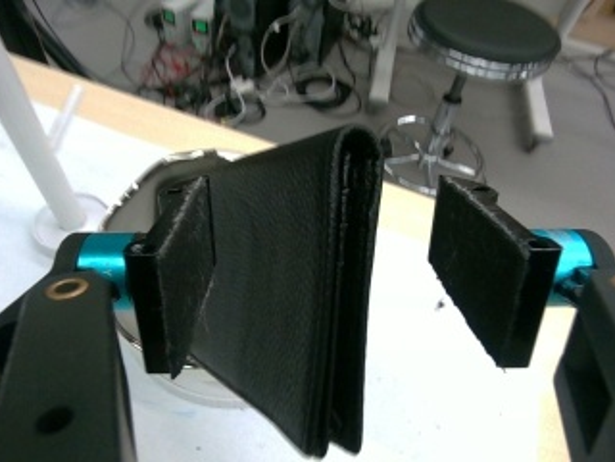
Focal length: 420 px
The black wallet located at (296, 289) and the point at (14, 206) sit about 32.7 centimetres from each other.
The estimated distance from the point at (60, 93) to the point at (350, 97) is 131.8 centimetres.
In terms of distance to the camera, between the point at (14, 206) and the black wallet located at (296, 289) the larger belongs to the point at (14, 206).
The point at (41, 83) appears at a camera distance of 45.7 centimetres.
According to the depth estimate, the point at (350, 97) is 163.8 centimetres from the camera.
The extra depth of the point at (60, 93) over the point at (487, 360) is 14.9 centimetres.
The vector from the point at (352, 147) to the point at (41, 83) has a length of 48.9 centimetres.
